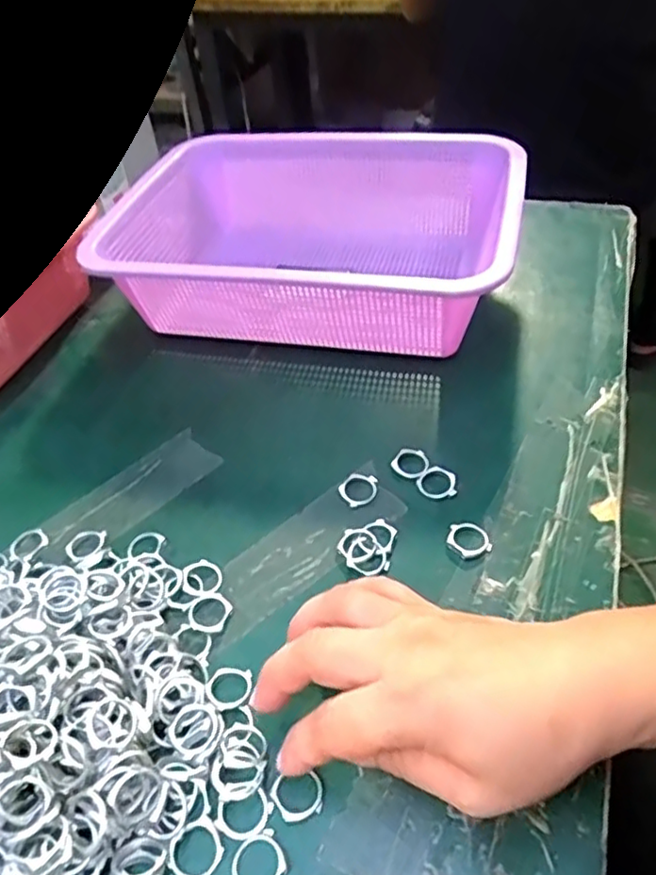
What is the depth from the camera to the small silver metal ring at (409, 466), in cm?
38.5
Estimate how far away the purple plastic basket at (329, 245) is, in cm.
49.5
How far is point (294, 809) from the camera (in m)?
0.264
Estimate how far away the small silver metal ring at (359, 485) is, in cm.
37.4
